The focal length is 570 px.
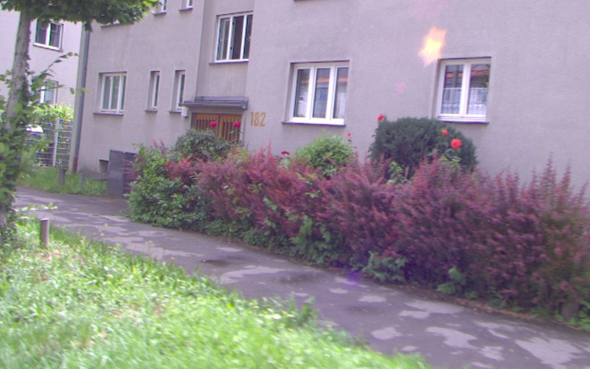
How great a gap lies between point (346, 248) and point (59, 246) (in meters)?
3.45

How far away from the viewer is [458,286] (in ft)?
20.8

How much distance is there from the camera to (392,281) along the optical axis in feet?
22.4

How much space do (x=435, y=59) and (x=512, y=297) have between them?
5.10 metres

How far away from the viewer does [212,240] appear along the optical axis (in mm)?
9064

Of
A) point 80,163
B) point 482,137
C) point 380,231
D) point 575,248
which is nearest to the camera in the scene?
point 575,248

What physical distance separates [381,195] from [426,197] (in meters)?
0.71

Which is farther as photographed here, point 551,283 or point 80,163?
point 80,163

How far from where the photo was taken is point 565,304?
5527 mm

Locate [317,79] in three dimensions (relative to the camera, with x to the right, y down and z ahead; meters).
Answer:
(0.51, -2.15, 12.06)

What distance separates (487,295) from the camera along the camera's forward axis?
6.21 metres

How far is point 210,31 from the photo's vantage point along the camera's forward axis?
48.6 feet

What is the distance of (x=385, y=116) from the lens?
338 inches

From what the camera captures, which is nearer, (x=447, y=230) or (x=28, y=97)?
(x=28, y=97)

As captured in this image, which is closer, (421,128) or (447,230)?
(447,230)

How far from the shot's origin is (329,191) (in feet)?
25.5

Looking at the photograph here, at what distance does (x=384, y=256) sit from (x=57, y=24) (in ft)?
14.3

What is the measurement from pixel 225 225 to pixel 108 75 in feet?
34.6

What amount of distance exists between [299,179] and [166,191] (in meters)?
3.21

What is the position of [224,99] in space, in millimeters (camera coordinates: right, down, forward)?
(-1682, -2001, 14247)

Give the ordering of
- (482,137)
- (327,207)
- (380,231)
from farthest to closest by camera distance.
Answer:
1. (482,137)
2. (327,207)
3. (380,231)

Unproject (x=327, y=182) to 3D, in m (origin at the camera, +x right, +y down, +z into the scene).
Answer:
(0.53, -0.03, 8.69)

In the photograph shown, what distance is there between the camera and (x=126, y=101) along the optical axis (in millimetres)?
17129
